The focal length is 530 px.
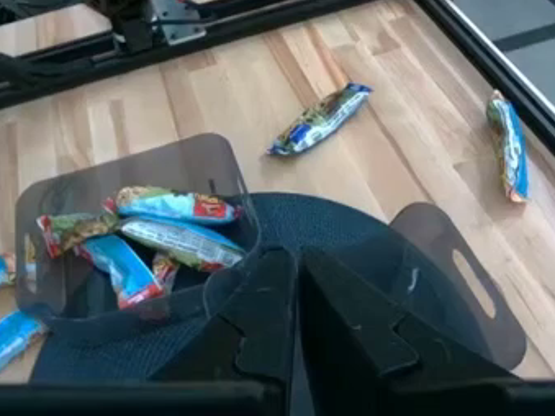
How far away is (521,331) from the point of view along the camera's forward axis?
353mm

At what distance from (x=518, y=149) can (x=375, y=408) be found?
50.9 centimetres

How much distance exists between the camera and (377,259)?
0.478 m

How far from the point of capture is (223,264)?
459mm

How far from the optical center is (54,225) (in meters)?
0.489

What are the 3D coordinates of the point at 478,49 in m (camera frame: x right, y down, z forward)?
(0.233, -0.184, 0.622)

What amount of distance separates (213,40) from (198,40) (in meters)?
0.019

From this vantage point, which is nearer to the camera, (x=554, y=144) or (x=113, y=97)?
(x=554, y=144)

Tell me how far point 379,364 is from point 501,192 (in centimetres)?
50.0

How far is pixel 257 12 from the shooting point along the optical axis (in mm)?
690

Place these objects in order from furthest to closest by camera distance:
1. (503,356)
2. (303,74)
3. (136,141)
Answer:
1. (303,74)
2. (136,141)
3. (503,356)

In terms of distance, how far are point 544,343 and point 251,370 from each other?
440 millimetres

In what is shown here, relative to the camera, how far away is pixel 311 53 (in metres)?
0.660

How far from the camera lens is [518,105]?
57.1 cm

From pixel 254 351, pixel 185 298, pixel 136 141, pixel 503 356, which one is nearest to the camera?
pixel 254 351

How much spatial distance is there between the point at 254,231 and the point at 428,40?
0.364 m

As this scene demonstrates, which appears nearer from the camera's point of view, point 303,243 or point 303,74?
point 303,243

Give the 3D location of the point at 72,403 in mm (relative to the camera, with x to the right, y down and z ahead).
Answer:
(-13, 13, 35)

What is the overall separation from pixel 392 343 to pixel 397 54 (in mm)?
624

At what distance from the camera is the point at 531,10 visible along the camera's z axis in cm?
200.0

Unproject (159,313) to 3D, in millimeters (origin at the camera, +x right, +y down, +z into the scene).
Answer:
(-98, 87, 443)

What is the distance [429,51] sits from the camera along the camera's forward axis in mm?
644

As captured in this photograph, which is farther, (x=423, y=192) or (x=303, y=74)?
(x=303, y=74)
